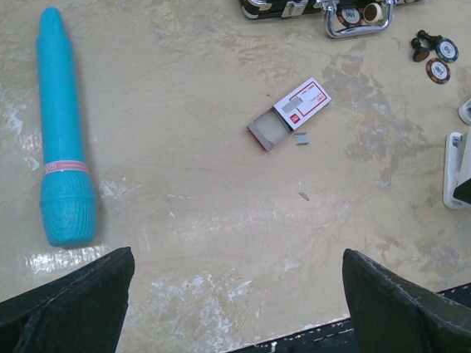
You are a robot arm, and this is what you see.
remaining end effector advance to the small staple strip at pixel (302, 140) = 246 mm
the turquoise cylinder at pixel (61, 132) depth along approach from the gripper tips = 171 mm
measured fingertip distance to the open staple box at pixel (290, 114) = 285 mm
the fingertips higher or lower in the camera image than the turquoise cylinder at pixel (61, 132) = lower
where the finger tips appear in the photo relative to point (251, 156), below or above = below
